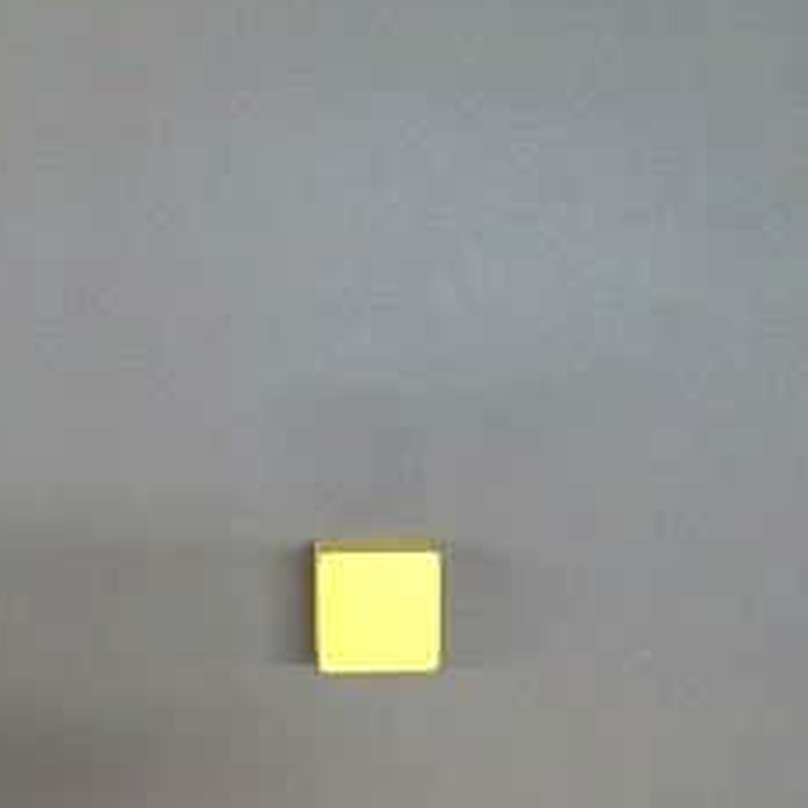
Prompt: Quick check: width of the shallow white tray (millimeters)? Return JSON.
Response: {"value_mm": null}

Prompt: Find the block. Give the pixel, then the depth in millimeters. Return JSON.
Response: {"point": [376, 606], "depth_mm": 551}

